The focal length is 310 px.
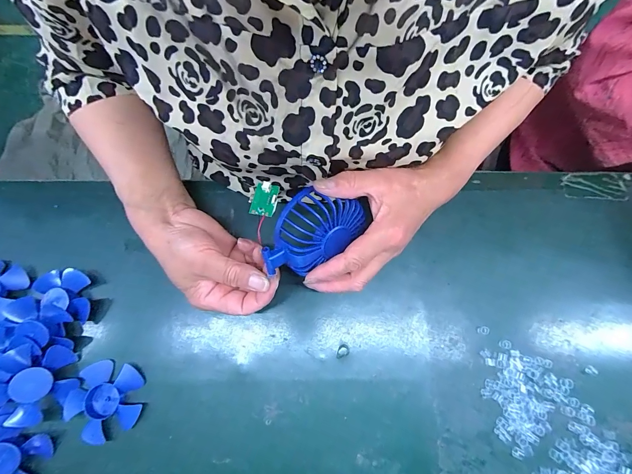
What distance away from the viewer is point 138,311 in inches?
13.23

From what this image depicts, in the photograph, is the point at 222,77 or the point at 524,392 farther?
the point at 524,392

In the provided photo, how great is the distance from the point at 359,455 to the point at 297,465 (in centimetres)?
6.0

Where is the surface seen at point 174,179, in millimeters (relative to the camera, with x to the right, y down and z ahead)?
(-145, -59, 319)

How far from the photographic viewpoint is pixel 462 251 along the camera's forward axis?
36.1 cm

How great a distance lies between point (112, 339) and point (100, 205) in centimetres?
15.4

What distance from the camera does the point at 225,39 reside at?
191 mm

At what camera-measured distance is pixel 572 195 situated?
1.242 feet

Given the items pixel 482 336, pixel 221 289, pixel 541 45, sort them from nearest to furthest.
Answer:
pixel 541 45, pixel 221 289, pixel 482 336

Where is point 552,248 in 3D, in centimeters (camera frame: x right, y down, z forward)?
(27.6, 1.3, 36.4)

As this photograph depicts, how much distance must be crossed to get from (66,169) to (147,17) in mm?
983

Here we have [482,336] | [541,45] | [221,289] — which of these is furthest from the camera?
[482,336]

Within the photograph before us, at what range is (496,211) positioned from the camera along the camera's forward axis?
0.374m

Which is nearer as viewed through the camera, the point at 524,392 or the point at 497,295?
the point at 524,392

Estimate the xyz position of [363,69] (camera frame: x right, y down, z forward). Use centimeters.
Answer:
(3.1, -11.0, 20.5)

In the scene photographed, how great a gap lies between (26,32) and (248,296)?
1.896m

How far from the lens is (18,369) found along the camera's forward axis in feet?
0.956

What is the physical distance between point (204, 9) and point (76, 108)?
8.47 inches

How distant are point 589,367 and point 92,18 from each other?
52.2 centimetres

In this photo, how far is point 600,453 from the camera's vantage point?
0.296m

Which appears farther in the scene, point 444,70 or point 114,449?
point 114,449

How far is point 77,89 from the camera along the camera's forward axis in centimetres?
30.8

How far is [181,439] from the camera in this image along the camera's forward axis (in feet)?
0.987
